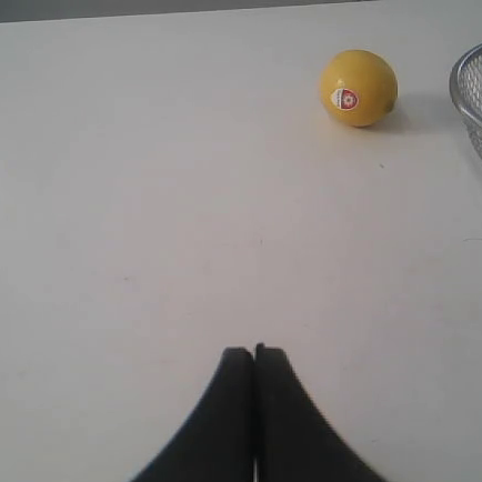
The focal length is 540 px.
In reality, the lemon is 58 millimeters wide.
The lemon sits 413 millimeters from the camera.
